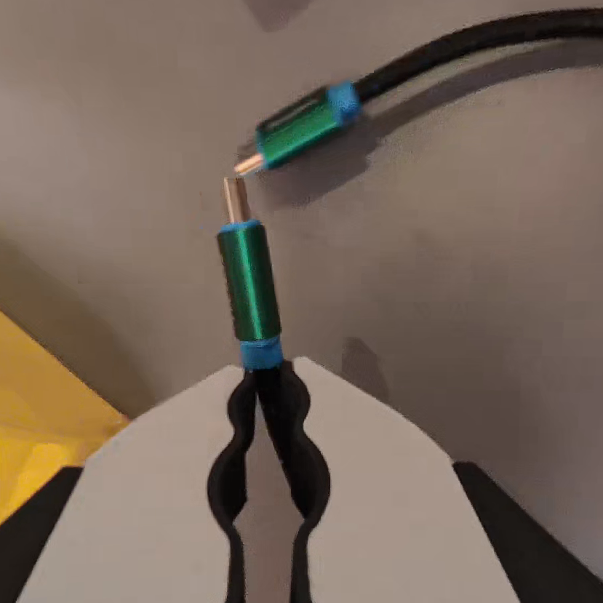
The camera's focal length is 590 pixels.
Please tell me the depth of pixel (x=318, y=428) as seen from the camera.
~10.1cm.
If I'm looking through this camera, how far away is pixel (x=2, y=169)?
~27.0cm.
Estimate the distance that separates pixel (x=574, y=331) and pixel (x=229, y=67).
~15.0cm.
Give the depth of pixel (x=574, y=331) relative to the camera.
~16.9cm.
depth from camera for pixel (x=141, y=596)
~6.6cm.
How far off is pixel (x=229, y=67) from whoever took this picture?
~23.0cm.
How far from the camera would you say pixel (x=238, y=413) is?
~10.9cm.
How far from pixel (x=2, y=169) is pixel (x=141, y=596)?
~25.0cm.
